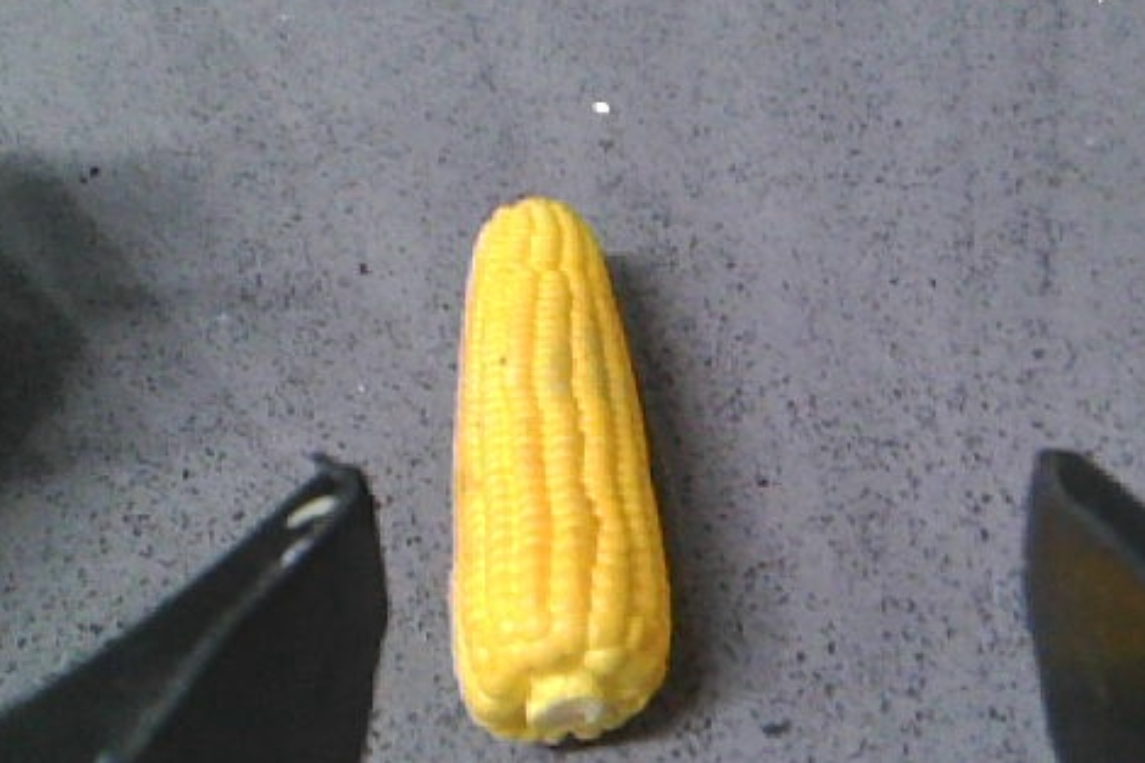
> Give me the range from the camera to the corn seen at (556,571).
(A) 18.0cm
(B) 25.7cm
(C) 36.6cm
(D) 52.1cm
(B)
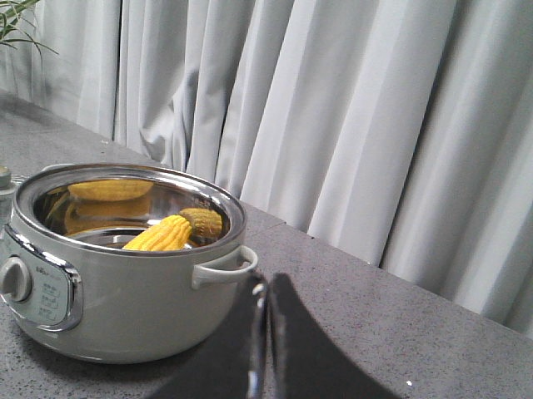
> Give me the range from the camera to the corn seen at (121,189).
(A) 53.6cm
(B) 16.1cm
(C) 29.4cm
(A)
